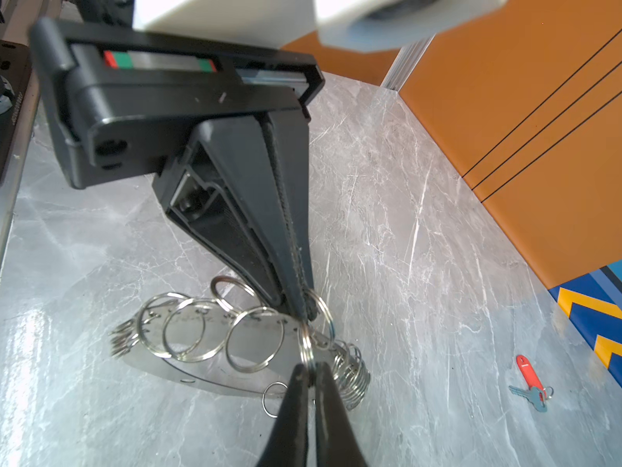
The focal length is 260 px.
### Find the depth of the spot at (476, 83). Use centimetres.
That's 58.6 centimetres.

### How much is the distance from the spot at (250, 162) to the spot at (271, 176)? Use centimetres.
Straight line: 0.9 centimetres.

### Please verify whether the lens is less than 10 centimetres from the spot at (250, 162).
Yes

